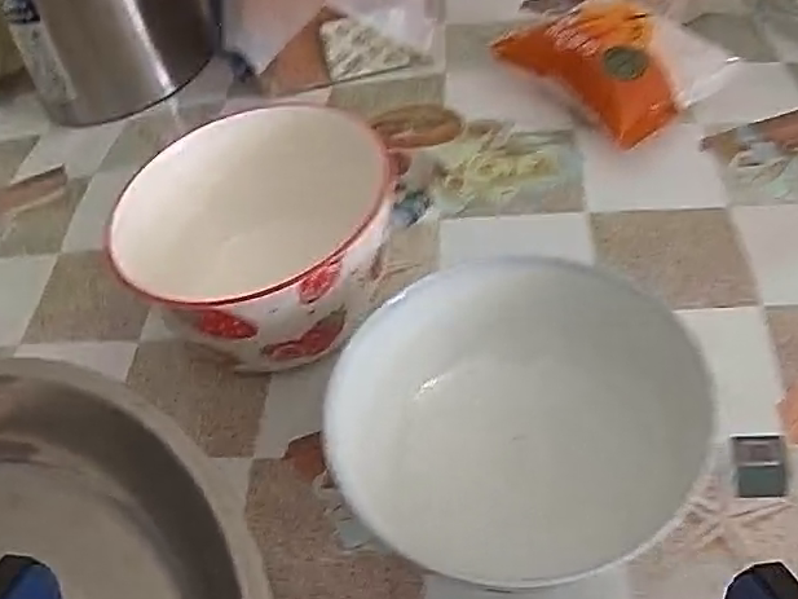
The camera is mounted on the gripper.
Question: If the camera were level and pointing due south, would the strawberry-patterned bowl at column 256, row 228 be toward the east or west? Format: JSON
Answer: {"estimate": "east"}

Question: If this photo were mirrored side-to-side, on which side of centre would the strawberry-patterned bowl at column 256, row 228 be: left or right? Format: JSON
Answer: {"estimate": "right"}

